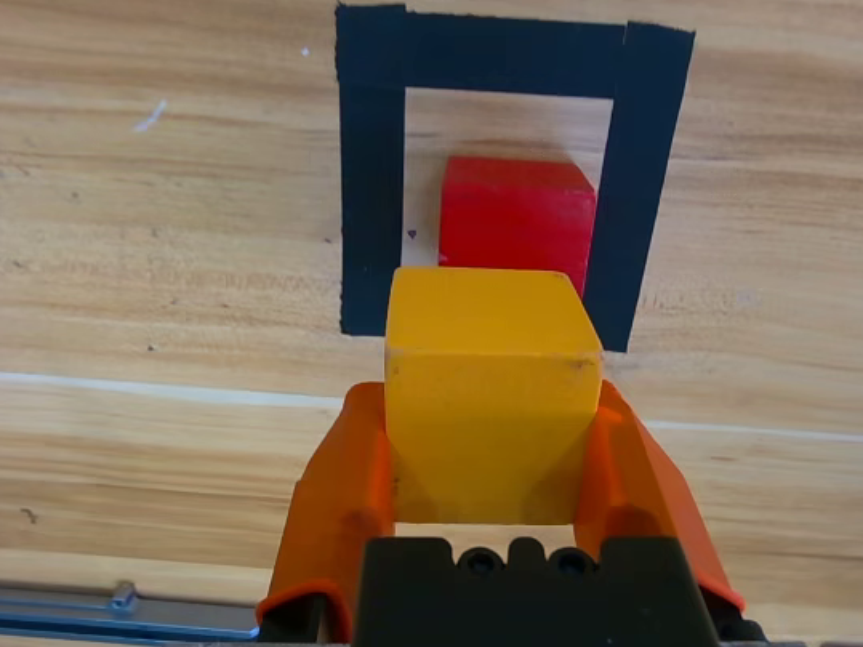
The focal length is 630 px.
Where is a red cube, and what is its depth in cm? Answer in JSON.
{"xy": [517, 223], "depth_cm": 16.7}
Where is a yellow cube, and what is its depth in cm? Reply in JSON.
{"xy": [490, 388], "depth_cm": 11.8}
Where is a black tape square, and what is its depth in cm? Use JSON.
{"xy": [372, 178], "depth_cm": 19.9}
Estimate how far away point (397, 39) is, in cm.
18.1
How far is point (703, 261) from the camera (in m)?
0.208
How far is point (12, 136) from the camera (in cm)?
19.7
